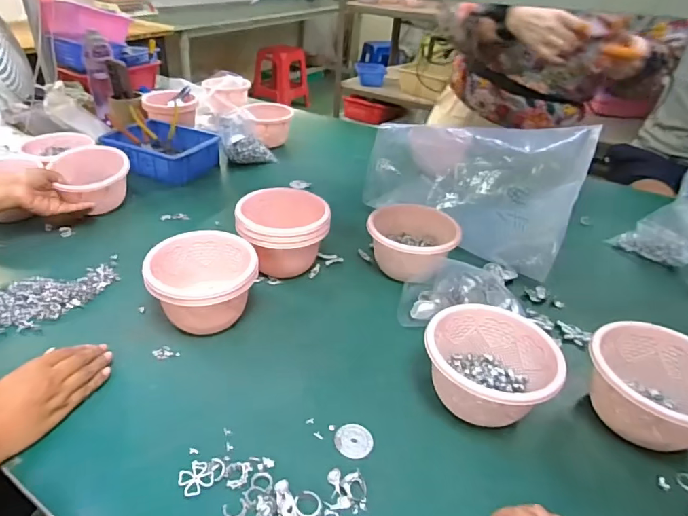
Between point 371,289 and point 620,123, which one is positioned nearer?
point 371,289

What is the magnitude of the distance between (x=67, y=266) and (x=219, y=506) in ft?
1.69

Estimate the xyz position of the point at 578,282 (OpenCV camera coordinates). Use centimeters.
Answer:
(48.7, 5.2, 100.0)

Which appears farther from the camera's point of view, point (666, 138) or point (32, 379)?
point (666, 138)

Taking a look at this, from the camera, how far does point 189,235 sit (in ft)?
2.17

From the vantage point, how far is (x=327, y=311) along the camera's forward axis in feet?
2.31

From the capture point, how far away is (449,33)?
1043 mm

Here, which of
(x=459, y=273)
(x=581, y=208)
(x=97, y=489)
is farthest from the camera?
(x=581, y=208)

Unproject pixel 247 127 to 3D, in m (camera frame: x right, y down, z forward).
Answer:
(-0.259, -0.347, 1.201)

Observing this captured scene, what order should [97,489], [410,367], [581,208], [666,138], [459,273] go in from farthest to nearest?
[666,138], [581,208], [459,273], [410,367], [97,489]

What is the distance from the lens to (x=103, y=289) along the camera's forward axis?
689mm

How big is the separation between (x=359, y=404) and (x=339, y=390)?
0.03m

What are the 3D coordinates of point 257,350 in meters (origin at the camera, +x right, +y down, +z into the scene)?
(-0.121, 0.128, 0.623)

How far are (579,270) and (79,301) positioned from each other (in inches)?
37.30

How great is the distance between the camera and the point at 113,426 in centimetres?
50.7

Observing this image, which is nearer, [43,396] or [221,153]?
[43,396]

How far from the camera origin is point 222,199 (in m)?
1.03

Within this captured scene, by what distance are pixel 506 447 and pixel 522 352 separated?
4.85 inches

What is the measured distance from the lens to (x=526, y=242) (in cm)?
85.0

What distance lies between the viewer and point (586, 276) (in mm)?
985

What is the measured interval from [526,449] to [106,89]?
4.348 feet

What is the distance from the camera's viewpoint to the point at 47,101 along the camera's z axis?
1.11 meters

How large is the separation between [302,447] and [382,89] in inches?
79.29
